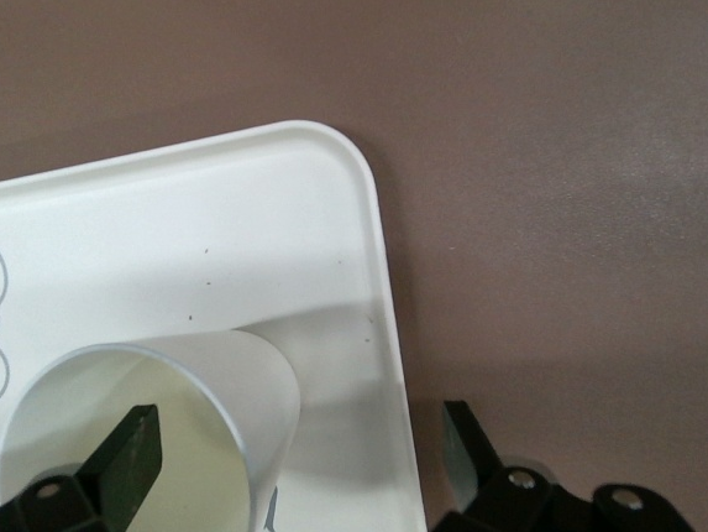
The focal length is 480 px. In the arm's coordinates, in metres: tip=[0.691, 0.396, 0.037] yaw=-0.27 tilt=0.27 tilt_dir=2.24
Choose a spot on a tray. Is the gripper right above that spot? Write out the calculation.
Tray: pixel (248, 229)
Where the gripper would land: (301, 411)
Offset right in the image ≈ -0.031 m
Offset up in the image ≈ 0.065 m
Image right, in the arm's axes = (cos(yaw), sin(yaw)) = (cos(-0.27), sin(-0.27)) = (0.964, -0.267)
Image up, in the arm's axes = (-sin(yaw), cos(yaw)) = (0.267, 0.964)
Move = offset right × image right + offset up × image up = -0.031 × (0.964, -0.267) + 0.065 × (0.267, 0.964) = (-0.013, 0.071) m
New position = tip + move = (0.691, 0.396) + (-0.013, 0.071) = (0.678, 0.467) m
Distance to move = √((-0.013)² + 0.071²) = 0.072 m
Lined up (within 0.02 m)? 0.072 ≥ 0.02, so no
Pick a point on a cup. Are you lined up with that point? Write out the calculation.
Cup: pixel (224, 390)
Where the gripper would land: (301, 411)
Offset right in the image ≈ -0.012 m
Offset up in the image ≈ 0.016 m
Image right, in the arm's axes = (cos(yaw), sin(yaw)) = (cos(-0.27), sin(-0.27)) = (0.964, -0.267)
Image up, in the arm's axes = (-sin(yaw), cos(yaw)) = (0.267, 0.964)
Move = offset right × image right + offset up × image up = -0.012 × (0.964, -0.267) + 0.016 × (0.267, 0.964) = (-0.007, 0.019) m
New position = tip + move = (0.691, 0.396) + (-0.007, 0.019) = (0.684, 0.415) m
Distance to move = √((-0.007)² + 0.019²) = 0.02025 m
Lined up (within 0.02 m)? 0.02025 ≥ 0.02, so no
